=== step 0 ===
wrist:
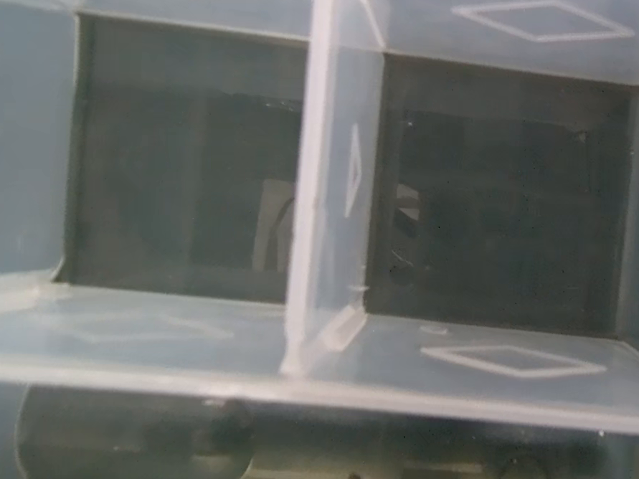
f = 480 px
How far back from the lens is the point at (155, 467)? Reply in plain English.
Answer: Approximately 0.140 m.
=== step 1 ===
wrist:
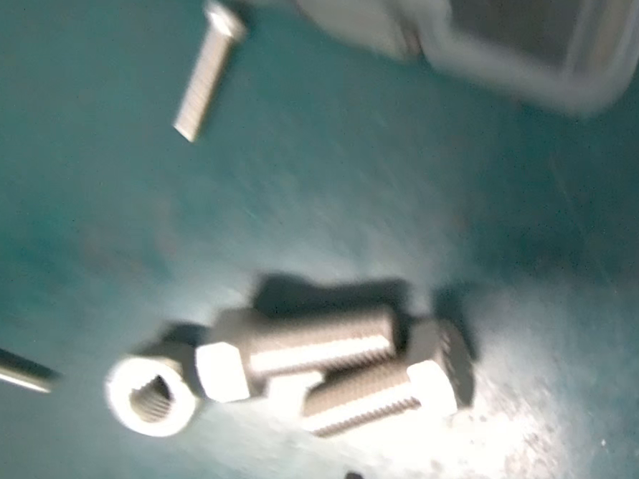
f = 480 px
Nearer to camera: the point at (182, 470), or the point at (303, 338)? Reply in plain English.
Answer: Going with the point at (303, 338).
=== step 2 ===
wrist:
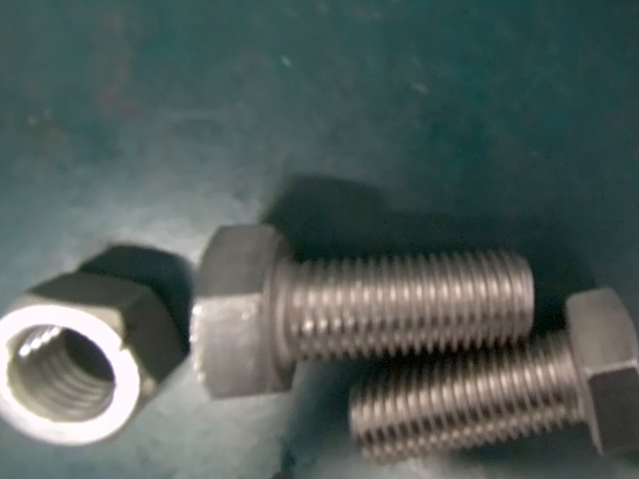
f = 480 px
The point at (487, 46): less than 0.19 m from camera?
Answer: Yes.
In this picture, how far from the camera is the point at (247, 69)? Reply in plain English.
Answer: It's 0.088 m away.
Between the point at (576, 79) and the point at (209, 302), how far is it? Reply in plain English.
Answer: Roughly 0.067 m.
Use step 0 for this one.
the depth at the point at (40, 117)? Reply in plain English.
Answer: Roughly 0.132 m from the viewpoint.
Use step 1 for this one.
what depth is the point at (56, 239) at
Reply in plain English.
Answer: I'd say 0.182 m.
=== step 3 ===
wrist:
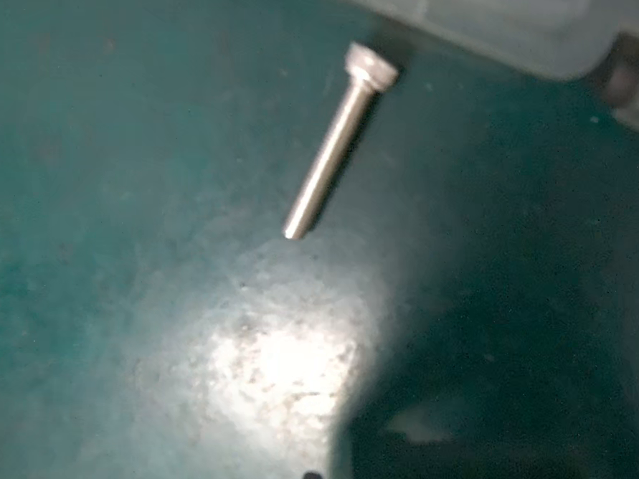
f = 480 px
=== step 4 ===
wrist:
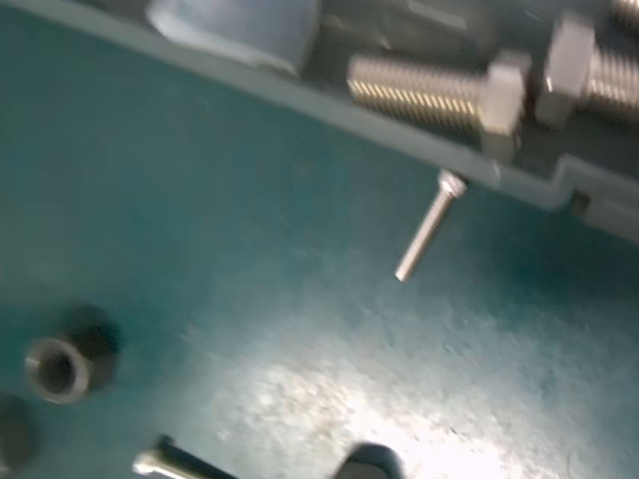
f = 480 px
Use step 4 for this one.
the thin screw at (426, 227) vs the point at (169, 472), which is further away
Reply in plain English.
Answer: The point at (169, 472), it's more distant.
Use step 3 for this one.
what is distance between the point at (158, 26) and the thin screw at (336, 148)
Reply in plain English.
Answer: Estimated: 0.038 m.
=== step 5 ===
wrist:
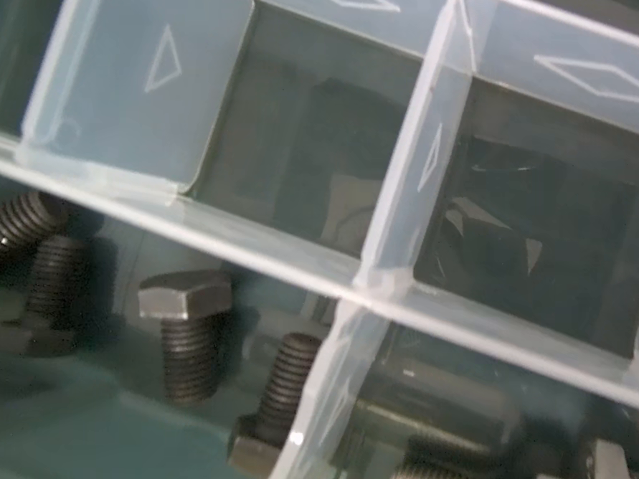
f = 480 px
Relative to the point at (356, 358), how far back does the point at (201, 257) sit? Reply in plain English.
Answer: That's about 0.047 m.
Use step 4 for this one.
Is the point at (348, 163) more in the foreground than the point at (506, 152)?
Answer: No.
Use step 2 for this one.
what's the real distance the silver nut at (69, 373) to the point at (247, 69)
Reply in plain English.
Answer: It's about 0.057 m.
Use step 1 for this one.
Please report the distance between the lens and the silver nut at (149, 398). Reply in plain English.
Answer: Approximately 0.174 m.
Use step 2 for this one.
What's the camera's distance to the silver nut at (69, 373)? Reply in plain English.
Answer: The camera is 0.100 m from the silver nut at (69, 373).
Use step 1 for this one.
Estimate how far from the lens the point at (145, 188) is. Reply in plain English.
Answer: About 0.169 m.
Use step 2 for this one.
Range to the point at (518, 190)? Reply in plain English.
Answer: 0.082 m or so.
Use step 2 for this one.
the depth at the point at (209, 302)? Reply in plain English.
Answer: The camera is 0.075 m from the point at (209, 302).
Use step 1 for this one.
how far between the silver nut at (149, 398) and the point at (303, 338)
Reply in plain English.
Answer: ~0.058 m
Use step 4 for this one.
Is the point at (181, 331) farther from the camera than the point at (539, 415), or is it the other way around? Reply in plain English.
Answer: The point at (181, 331) is more distant.
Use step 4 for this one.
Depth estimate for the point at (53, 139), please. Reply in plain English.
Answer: That's 0.195 m.
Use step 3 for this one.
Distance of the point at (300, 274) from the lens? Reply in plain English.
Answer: Roughly 0.101 m from the viewpoint.
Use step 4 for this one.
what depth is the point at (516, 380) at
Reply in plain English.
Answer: Close to 0.141 m.
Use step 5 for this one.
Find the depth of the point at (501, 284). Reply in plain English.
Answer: 0.137 m or so.
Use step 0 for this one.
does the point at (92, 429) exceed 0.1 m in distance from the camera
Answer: Yes.
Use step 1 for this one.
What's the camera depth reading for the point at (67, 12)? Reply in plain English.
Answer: The camera is 0.168 m from the point at (67, 12).
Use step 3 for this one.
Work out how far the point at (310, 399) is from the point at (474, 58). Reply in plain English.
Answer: Best guess: 0.071 m.
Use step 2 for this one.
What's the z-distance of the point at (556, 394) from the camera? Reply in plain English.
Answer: About 0.071 m.
